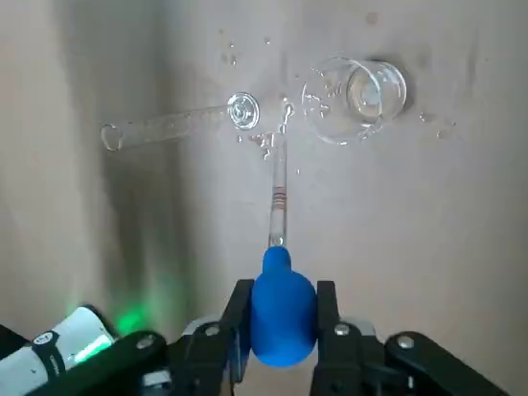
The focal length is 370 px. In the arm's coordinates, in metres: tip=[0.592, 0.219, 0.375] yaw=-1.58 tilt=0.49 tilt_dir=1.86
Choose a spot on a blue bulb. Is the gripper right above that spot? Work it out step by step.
Blue bulb: pixel (283, 315)
Where the gripper would land: (434, 144)
Offset right in the image ≈ 0.011 m (as if seen from straight overhead; perspective puts the point's pixel left of the landing spot)
Offset up in the image ≈ 0.010 m (as if seen from straight overhead; perspective puts the point's pixel below the landing spot)
Image right, in the arm's axes = (cos(yaw), sin(yaw)) = (cos(-1.58), sin(-1.58)) = (-0.009, -1.000)
Image up, in the arm's axes = (-sin(yaw), cos(yaw)) = (1.000, -0.009)
Move = offset right × image right + offset up × image up = 0.011 × (-0.009, -1.000) + 0.010 × (1.000, -0.009) = (0.010, -0.011) m
New position = tip + move = (0.592, 0.219) + (0.010, -0.011) = (0.602, 0.208) m
Length of the move = √(0.010² + (-0.011)²) = 0.015 m
Lined up (within 0.02 m)? 0.015 < 0.02, so yes
